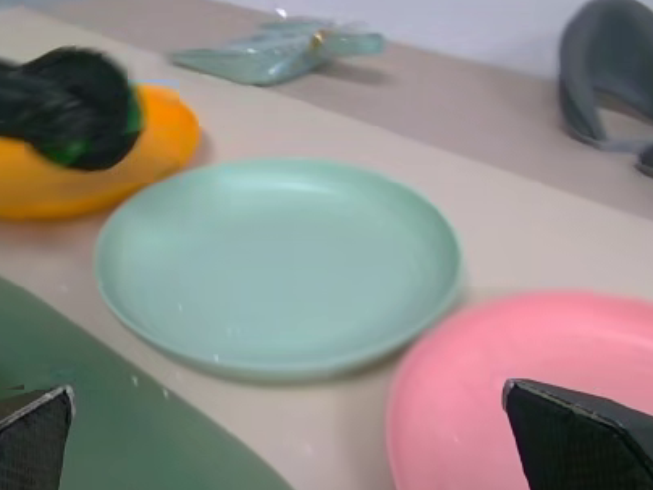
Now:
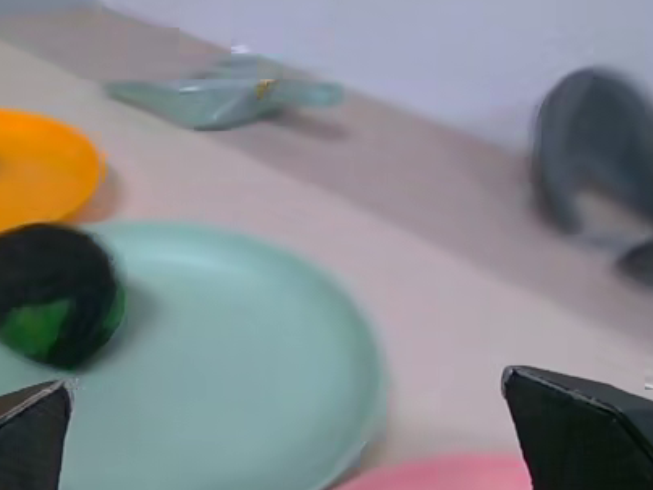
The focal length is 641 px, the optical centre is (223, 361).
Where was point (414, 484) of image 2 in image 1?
[489, 320]
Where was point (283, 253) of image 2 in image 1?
[362, 173]
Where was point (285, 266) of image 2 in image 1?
[364, 183]
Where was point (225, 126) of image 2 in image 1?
[281, 80]
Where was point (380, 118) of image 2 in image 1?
[417, 61]
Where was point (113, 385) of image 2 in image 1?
[249, 279]
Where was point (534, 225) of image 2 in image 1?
[562, 139]
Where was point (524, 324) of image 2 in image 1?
[560, 215]
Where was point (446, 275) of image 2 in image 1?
[492, 184]
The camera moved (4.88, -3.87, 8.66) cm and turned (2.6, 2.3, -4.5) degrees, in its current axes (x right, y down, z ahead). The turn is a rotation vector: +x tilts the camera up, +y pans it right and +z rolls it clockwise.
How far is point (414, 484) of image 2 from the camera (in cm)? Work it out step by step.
Match in image 1: (489, 320)
Lens distortion: small
Without the rotation = (489, 320) rotated by (-2.6, -2.3, 4.5) degrees = (460, 369)
Disparity in y = 369 − 484 = -115 px
Pixels from centre = 369 − 361 = 8 px
Depth = (focal length × move down − pixels from centre × move ahead) / disparity = (641 × (-3.87) − 8 × 8.66) / (-115) = (-2480.67 − 69.28) / (-115) = -2549.95 / (-115) = 22.2 cm
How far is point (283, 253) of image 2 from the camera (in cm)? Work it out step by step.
Match in image 1: (362, 173)
Lens distortion: small
Without the rotation = (362, 173) rotated by (-2.6, -2.3, 4.5) degrees = (347, 216)
Disparity in x = 347 − 283 = 64 px
Pixels from centre = 347 − 223 = 124 px
Depth = (focal length × move right − pixels from centre × move ahead) / disparity = (641 × 4.88 − 124 × 8.66) / 64 = (3128.08 − 1073.84) / 64 = 2054.24 / 64 = 32.1 cm
